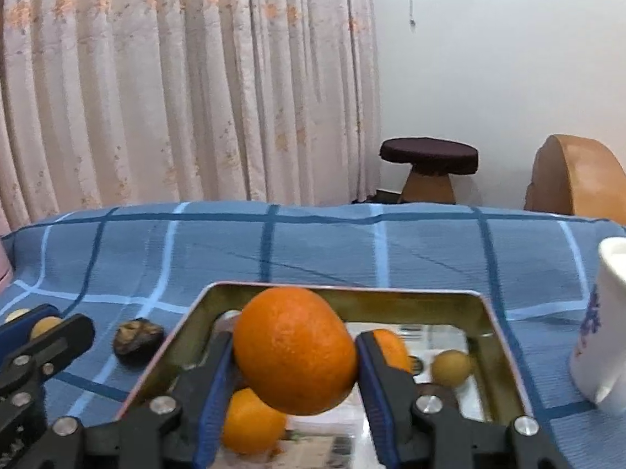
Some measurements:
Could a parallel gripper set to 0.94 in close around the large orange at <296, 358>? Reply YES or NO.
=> NO
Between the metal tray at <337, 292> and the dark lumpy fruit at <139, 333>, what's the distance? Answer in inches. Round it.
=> Somewhere around 6 in.
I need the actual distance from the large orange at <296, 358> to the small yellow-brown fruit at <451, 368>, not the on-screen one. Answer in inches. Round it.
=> I'd say 5 in.
